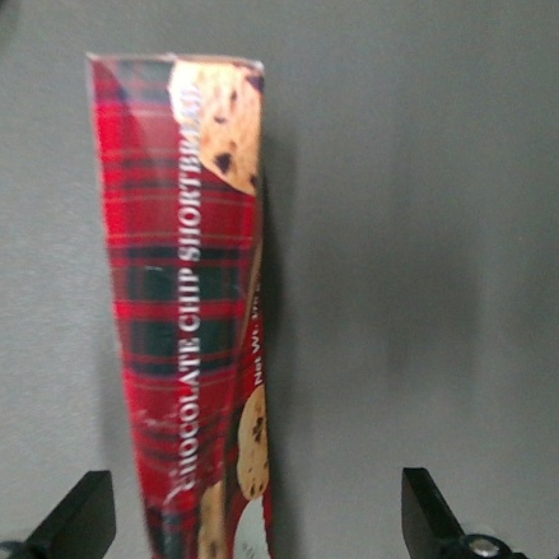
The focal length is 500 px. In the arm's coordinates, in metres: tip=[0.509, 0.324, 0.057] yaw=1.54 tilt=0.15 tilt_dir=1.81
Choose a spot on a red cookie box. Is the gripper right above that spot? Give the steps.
Red cookie box: pixel (196, 330)
Where the gripper would land: (253, 469)
Error right in the picture: about -0.016 m
Error up in the picture: about 0.052 m
Picture right, in the arm's axes = (cos(yaw), sin(yaw)) = (cos(1.54), sin(1.54)) = (0.031, 1.000)
Picture up, in the arm's axes = (-sin(yaw), cos(yaw)) = (-1.000, 0.031)
Move = error right * picture right + error up * picture up = -0.016 * (0.031, 1.000) + 0.052 * (-1.000, 0.031) = (-0.052, -0.014) m
Target = tip + move = (0.509, 0.324) + (-0.052, -0.014) = (0.457, 0.310) m
Length of the move = sqrt((-0.052)^2 + (-0.014)^2) = 0.054 m
Lined up (within 0.02 m)? 0.054 >= 0.02, so no
